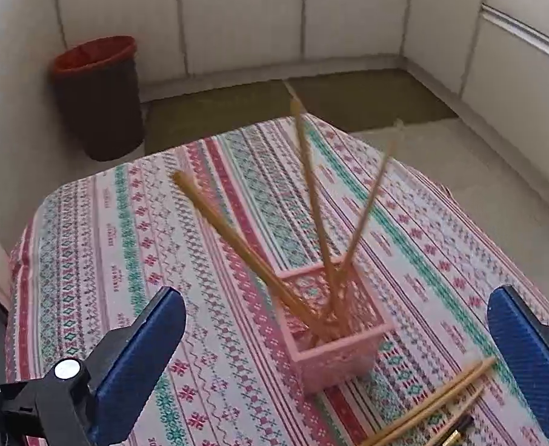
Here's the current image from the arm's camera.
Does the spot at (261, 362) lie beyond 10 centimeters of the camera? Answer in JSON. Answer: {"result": true}
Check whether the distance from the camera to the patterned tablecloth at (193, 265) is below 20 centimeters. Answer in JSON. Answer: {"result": false}
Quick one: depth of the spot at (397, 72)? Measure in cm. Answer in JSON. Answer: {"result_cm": 128}
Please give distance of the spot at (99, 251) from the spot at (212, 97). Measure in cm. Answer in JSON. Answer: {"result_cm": 88}
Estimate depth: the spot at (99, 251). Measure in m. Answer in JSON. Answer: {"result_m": 0.44}
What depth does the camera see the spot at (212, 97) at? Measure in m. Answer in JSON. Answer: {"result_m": 1.19}
